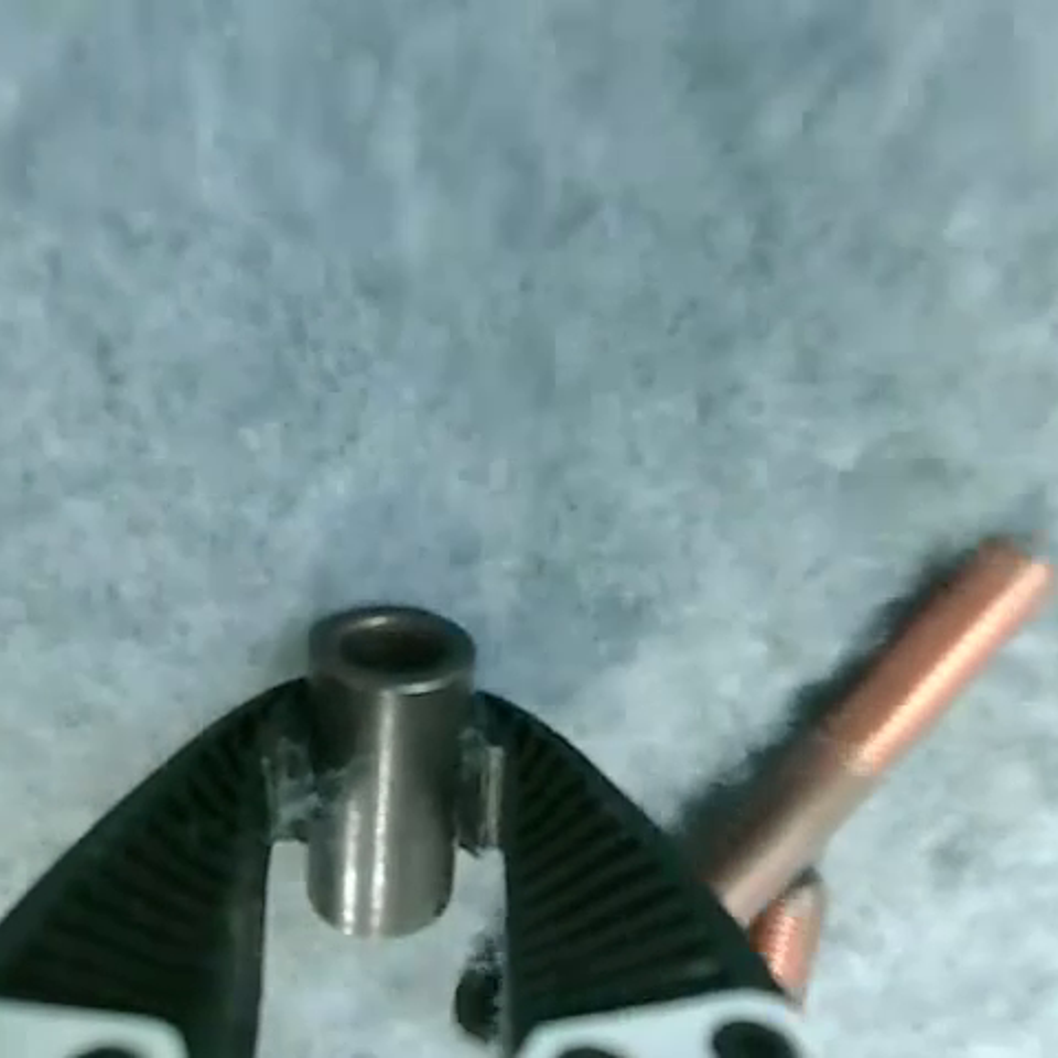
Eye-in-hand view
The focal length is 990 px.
The width across the sleeve near <389, 796> works out to 0.017 metres.
Based on the photo, the length of the sleeve near <389, 796> is estimated at 0.038 metres.
The photo places the sleeve near <389, 796> at a depth of 0.106 metres.
The distance between the lens and the nearby bolt near <889, 706> is 0.111 metres.
